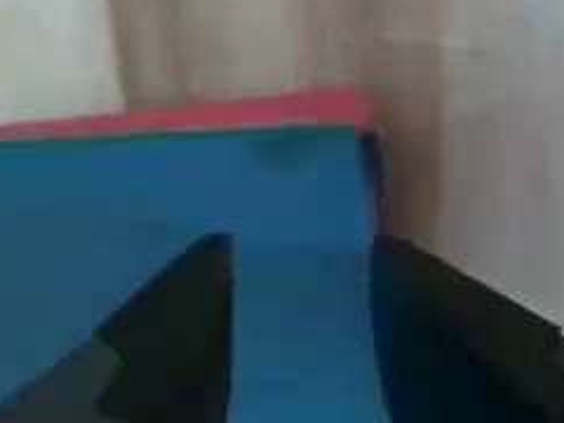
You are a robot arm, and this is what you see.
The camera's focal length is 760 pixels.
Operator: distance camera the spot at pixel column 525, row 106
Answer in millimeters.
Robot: About 120 mm
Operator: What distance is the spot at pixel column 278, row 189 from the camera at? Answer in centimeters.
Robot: About 12.6 cm
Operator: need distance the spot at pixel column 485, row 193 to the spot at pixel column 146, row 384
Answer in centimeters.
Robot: About 7.6 cm
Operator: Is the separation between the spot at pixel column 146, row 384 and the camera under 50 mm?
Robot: No
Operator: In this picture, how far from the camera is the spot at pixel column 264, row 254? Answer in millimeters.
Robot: About 128 mm
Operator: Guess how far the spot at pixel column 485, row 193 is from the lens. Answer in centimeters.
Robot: About 12.4 cm
